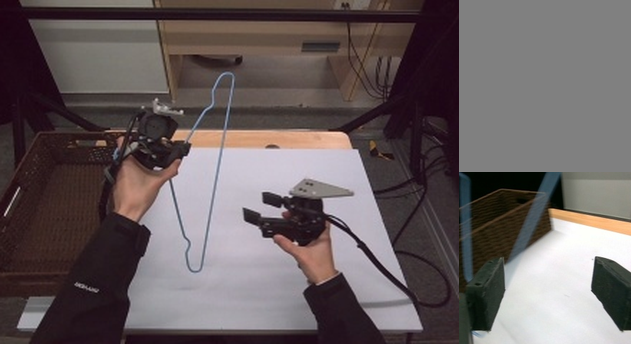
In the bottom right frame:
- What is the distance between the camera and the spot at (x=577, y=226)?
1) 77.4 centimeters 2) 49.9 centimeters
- 2
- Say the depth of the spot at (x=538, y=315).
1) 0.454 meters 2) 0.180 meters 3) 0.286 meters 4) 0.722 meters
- 3
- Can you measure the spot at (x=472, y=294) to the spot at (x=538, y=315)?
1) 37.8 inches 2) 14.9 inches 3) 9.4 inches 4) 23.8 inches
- 3
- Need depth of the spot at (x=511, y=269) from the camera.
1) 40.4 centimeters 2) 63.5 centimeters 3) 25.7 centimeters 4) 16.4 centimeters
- 1
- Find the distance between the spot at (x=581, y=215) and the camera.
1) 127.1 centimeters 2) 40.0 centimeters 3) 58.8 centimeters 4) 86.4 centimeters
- 3
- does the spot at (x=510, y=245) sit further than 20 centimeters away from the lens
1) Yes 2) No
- 1
